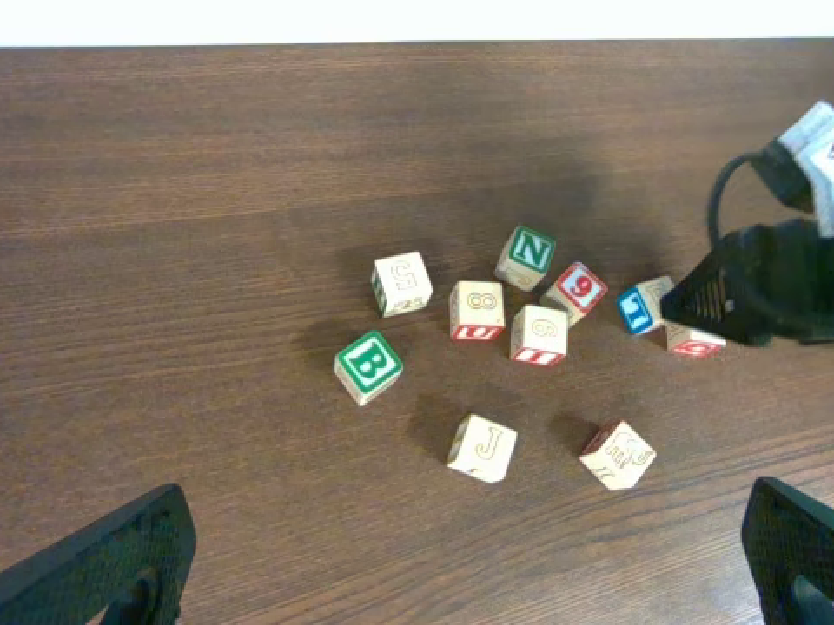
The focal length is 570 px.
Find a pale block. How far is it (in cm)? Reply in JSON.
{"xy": [483, 441], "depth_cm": 33.3}
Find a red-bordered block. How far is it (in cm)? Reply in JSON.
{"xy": [468, 332], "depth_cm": 37.2}
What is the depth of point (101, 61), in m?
0.394
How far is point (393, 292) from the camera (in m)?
0.354
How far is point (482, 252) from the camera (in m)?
0.418
